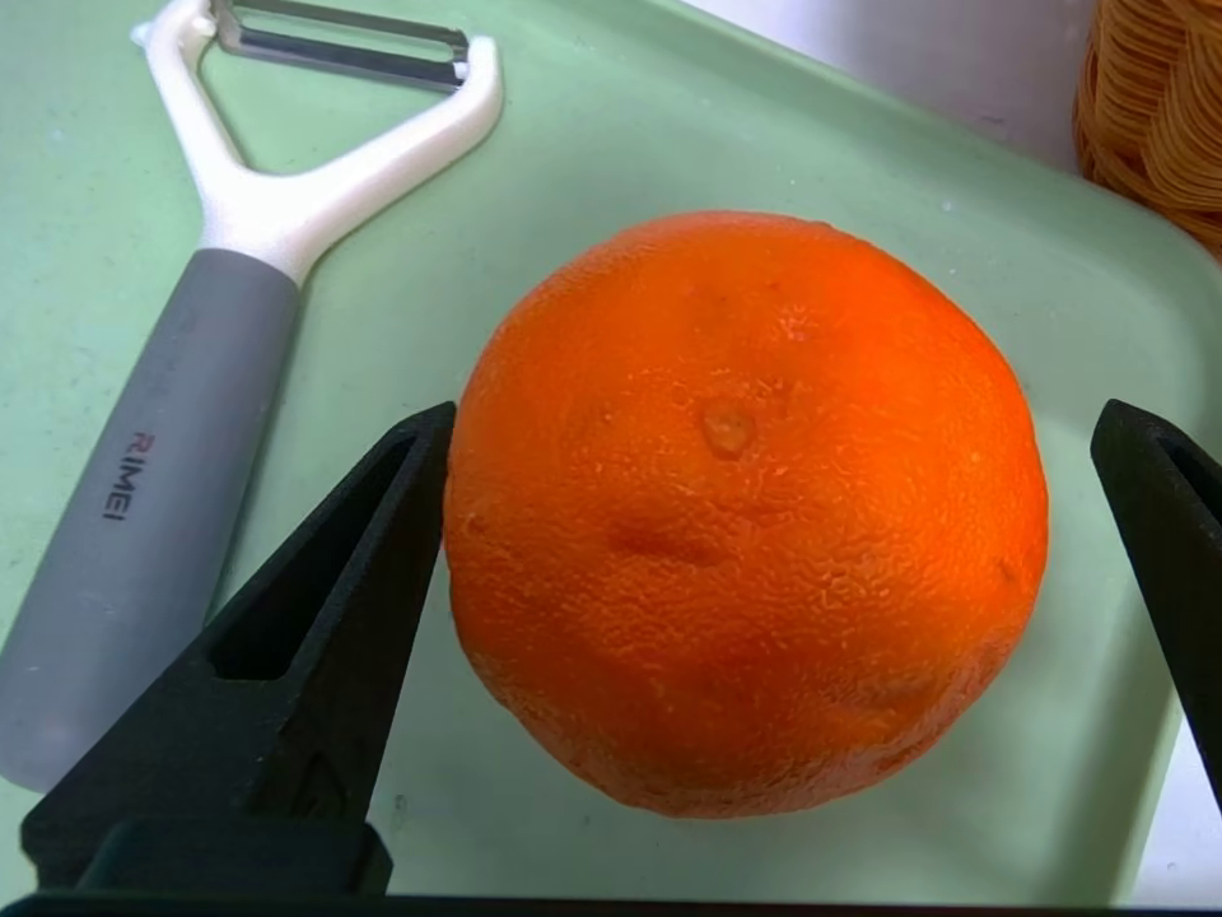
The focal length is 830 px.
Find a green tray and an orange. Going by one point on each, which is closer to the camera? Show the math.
Green tray: at (672, 116), depth ≈ 16.6 cm
Orange: at (745, 511), depth ≈ 7.4 cm
Compare the depths: 7.4 < 16.6
Answer: orange
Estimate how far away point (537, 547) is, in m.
0.078
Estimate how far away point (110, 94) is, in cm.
15.8
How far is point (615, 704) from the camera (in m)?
0.078
